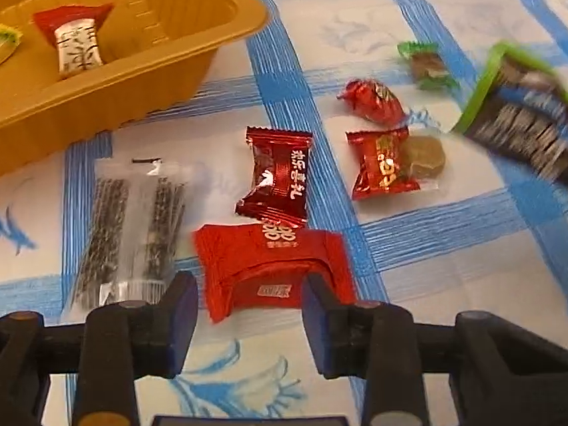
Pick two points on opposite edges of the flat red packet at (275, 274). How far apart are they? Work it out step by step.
Real size ≈ 3.8 cm
Opposite edges: (267, 221), (280, 308)
Size in the image = √((280 − 267)² + (308 − 221)²) = 88 px
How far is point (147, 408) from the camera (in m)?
0.180
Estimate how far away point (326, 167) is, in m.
0.255
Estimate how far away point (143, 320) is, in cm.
9.6
